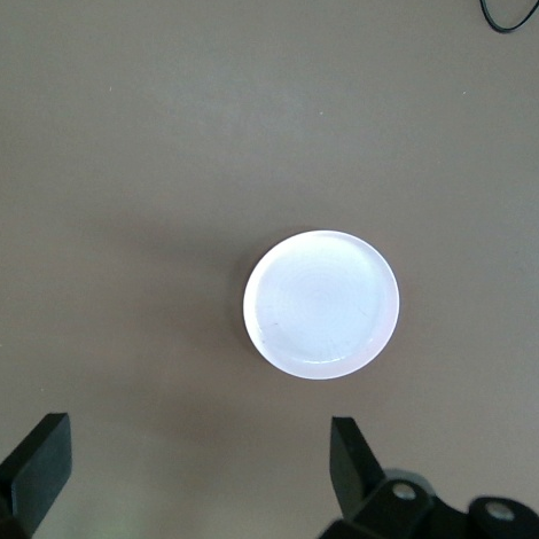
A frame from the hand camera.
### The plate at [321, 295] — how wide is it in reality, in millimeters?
Looks like 186 mm.

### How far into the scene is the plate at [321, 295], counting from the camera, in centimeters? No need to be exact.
I'd estimate 54 cm.

